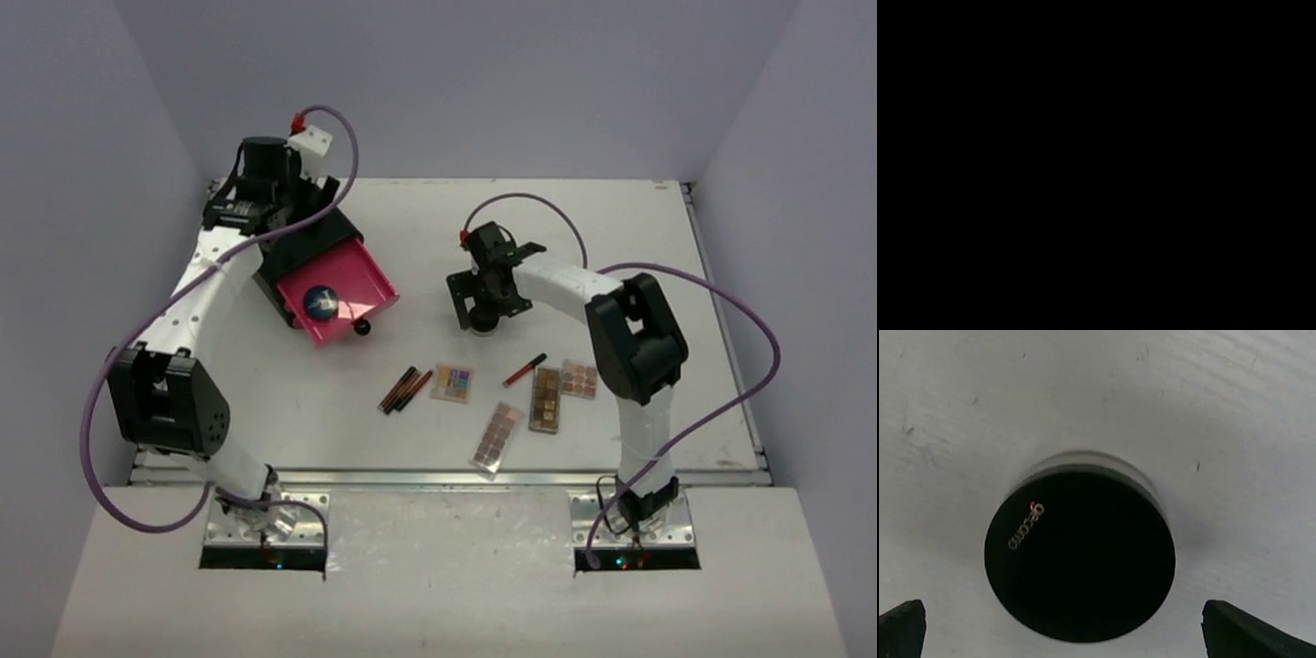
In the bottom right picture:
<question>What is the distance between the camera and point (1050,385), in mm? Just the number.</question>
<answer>159</answer>
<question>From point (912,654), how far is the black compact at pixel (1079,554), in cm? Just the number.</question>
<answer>5.9</answer>
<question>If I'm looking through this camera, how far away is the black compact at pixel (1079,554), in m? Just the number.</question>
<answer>0.149</answer>
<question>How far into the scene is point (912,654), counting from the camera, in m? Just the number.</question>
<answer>0.132</answer>
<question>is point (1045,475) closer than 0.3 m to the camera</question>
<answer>Yes</answer>
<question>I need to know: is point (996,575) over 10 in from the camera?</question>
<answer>No</answer>
